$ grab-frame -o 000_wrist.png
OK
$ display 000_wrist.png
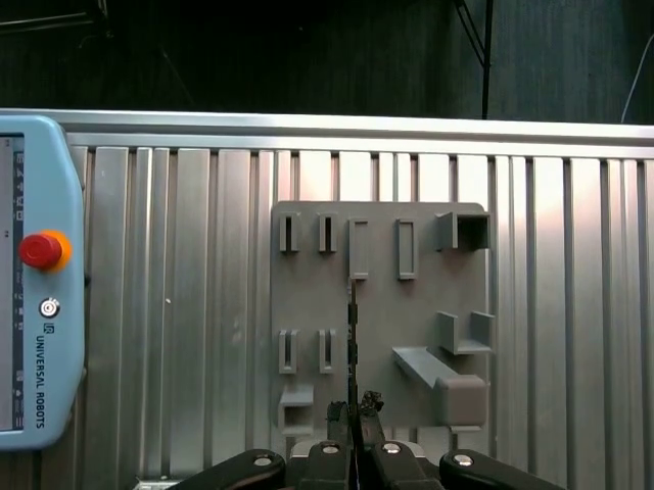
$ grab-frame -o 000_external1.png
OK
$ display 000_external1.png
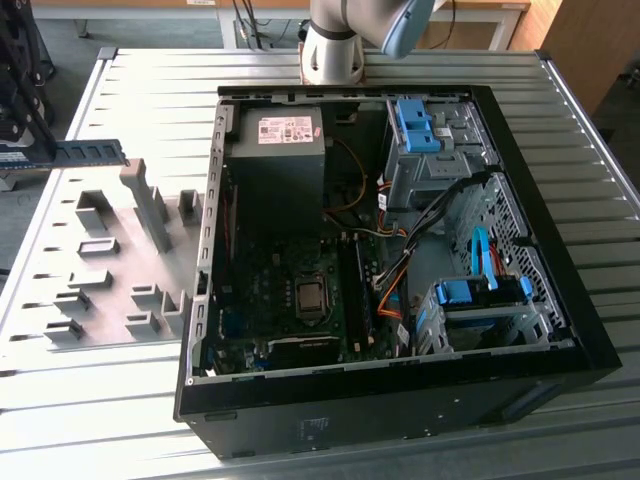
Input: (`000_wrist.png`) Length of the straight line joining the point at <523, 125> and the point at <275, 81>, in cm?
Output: It comes to 98.1cm.
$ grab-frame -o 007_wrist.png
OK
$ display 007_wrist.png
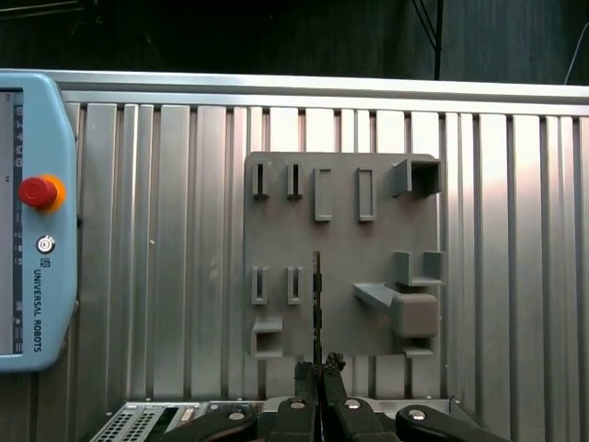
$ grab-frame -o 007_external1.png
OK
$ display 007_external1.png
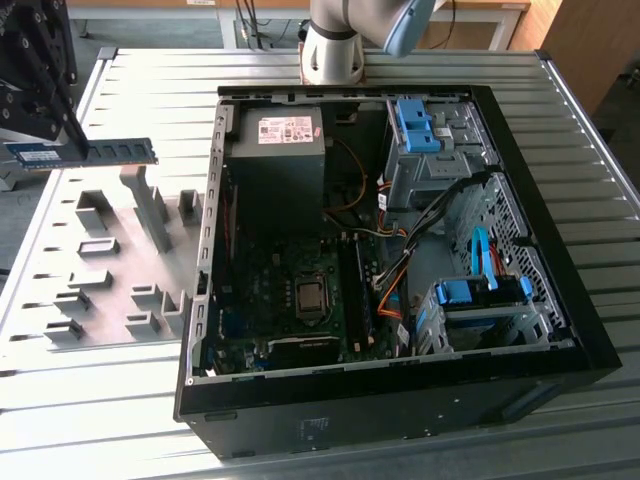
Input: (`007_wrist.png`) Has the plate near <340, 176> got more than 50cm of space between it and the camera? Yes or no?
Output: No
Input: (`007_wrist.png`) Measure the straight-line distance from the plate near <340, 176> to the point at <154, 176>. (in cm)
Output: Close to 20.1cm.
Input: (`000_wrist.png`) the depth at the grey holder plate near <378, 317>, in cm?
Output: 39.0cm.
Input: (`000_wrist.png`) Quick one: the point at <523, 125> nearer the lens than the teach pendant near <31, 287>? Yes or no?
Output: No
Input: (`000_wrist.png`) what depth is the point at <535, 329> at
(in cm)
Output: Its depth is about 40.2cm.
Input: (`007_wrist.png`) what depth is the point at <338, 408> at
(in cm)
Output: Roughly 11.0cm.
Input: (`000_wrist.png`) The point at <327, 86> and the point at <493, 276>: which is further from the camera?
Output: The point at <327, 86> sits farther back.
